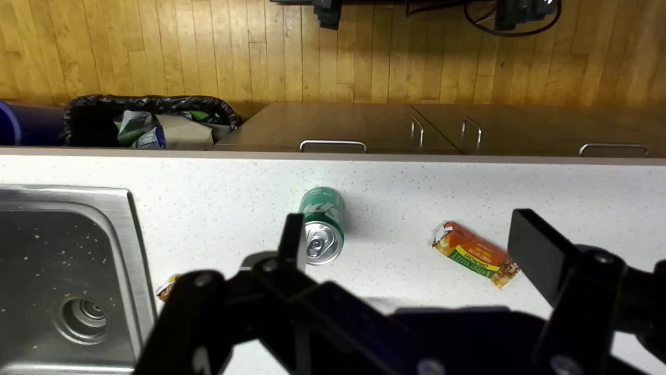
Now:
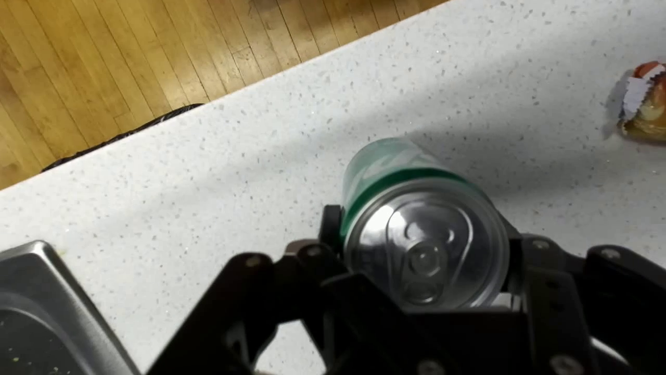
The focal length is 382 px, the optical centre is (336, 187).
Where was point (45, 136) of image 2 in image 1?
[58, 38]
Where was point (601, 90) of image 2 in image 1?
[432, 224]
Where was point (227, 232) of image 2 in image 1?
[231, 222]
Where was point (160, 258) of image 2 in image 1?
[190, 222]
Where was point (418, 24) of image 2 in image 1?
[361, 165]
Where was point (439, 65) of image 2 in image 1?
[365, 186]
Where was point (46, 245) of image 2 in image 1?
[129, 192]
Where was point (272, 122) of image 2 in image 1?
[277, 180]
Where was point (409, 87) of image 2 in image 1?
[348, 189]
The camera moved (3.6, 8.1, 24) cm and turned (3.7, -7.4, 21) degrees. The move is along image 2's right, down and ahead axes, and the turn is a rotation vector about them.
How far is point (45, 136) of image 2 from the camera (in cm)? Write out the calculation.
In image 1: (58, 38)
Lens distortion: small
Corrected for the turn = (58, 38) rotated by (-3.7, 7.4, -21) degrees = (103, 166)
Parallax in x = 103 - 45 = 58 px
Pixels from centre = 103 - 336 = -233 px
Depth = (focal length * move right - pixels from centre * move ahead) / parallax = (382 * 3.6 - (-233) * 24) / 58 = (1375.2 - (-5592)) / 58 = 6967.2 / 58 = 120.1 cm
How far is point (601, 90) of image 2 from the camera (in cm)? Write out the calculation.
In image 1: (432, 224)
Lens distortion: small
Corrected for the turn = (432, 224) rotated by (-3.7, 7.4, -21) degrees = (498, 203)
Parallax in y = 203 - 90 = 113 px
Pixels from centre = 203 - 187 = 16 px
Depth = (focal length * move down - pixels from centre * move ahead) / parallax = (382 * 8.1 - 16 * 24) / 113 = (3094.2 - 384) / 113 = 2710.2 / 113 = 24.0 cm
